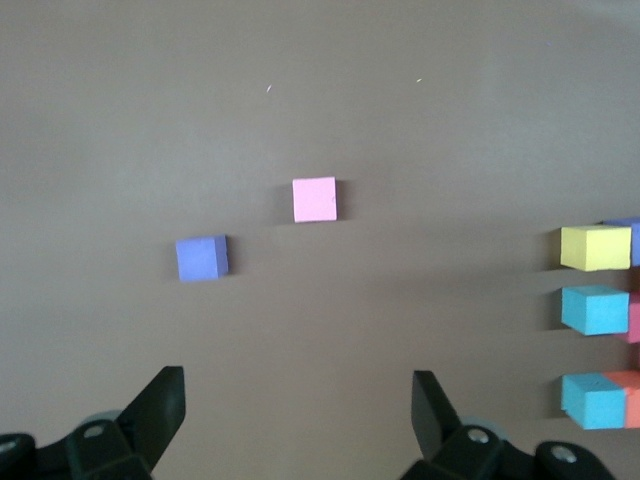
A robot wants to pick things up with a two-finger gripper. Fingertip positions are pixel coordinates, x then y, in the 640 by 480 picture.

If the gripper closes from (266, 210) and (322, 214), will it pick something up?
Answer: No

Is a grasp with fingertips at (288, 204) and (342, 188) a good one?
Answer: Yes

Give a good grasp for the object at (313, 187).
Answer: [[288, 201], [342, 198]]

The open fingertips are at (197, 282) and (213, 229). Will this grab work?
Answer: Yes

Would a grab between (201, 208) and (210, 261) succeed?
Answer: No

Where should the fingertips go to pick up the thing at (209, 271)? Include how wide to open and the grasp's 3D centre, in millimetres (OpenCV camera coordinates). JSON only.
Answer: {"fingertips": [[186, 233], [222, 279]], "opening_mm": 89, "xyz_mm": [-182, 19, 595]}

